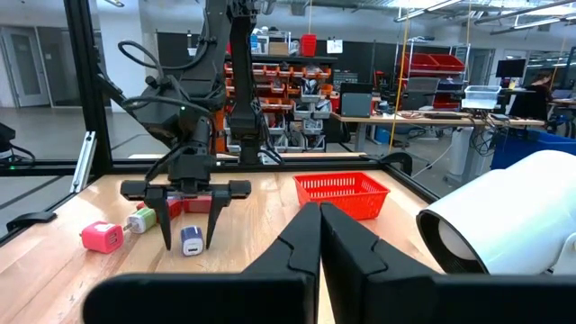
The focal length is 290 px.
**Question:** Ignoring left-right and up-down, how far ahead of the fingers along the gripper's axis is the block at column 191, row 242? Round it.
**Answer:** The block at column 191, row 242: 25 centimeters.

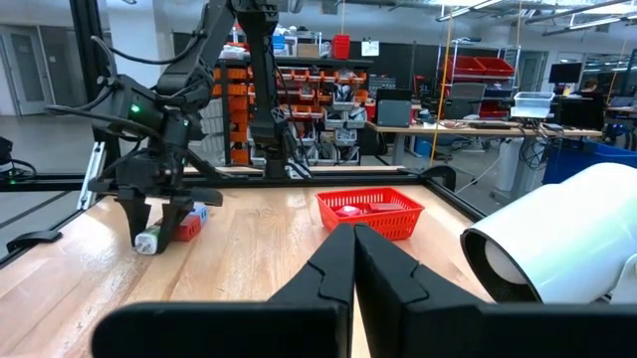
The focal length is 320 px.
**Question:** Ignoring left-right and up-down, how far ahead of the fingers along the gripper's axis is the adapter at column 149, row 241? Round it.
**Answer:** The adapter at column 149, row 241: 30 centimeters.

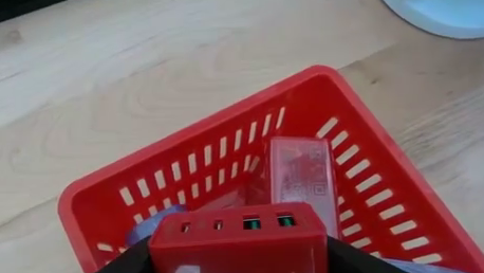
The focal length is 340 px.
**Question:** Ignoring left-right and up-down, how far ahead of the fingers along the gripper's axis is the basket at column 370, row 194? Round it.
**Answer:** The basket at column 370, row 194: 3 centimeters.

